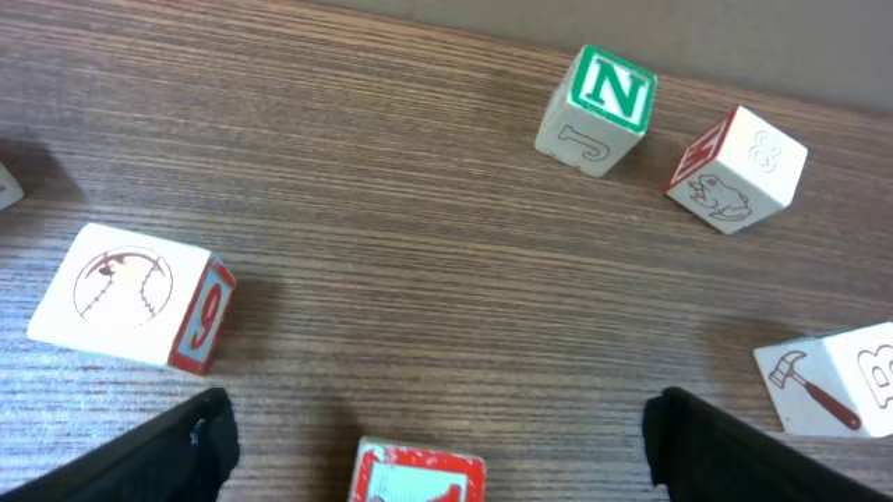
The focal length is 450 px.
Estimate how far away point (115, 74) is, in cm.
15.7
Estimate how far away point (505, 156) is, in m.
0.18
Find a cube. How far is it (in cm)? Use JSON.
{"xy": [134, 304], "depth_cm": 10.5}
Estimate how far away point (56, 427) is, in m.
0.12
